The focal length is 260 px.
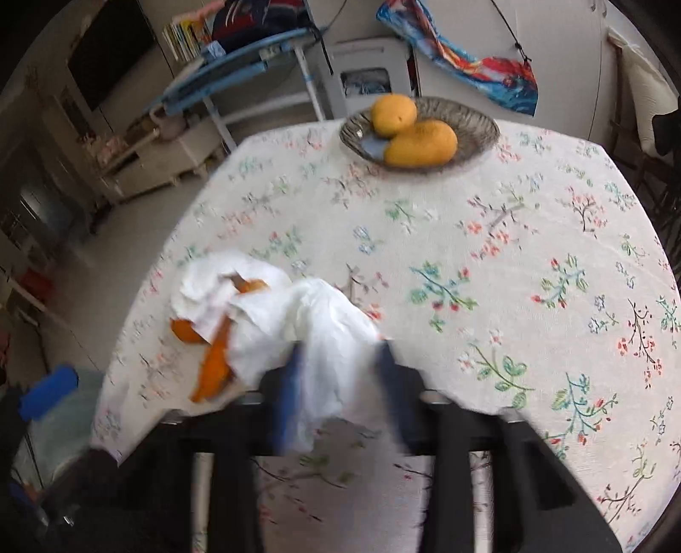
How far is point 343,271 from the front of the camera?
0.165 m

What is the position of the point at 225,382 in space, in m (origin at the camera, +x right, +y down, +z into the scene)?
(-0.070, 0.059, 0.141)

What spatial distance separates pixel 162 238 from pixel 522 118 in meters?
1.723

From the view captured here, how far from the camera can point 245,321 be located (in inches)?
4.71

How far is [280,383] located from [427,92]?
1.110 metres

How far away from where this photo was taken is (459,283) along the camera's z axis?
141 mm

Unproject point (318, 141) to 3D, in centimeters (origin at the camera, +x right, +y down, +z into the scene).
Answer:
(-2.5, -16.3, 26.3)

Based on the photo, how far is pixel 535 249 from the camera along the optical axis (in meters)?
0.138

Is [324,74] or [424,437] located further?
[324,74]

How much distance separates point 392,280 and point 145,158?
182.9 cm

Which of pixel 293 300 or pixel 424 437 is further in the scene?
pixel 293 300

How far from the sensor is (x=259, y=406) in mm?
75

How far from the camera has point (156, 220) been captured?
122.3cm

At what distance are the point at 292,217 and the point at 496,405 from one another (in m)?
0.191

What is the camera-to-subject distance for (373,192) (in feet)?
0.650

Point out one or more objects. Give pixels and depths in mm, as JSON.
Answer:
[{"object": "crumpled tissue", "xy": [324, 323], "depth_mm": 110}]

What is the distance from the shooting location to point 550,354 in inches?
4.10

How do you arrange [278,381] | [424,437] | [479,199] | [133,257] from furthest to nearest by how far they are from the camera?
[133,257] > [479,199] > [278,381] > [424,437]
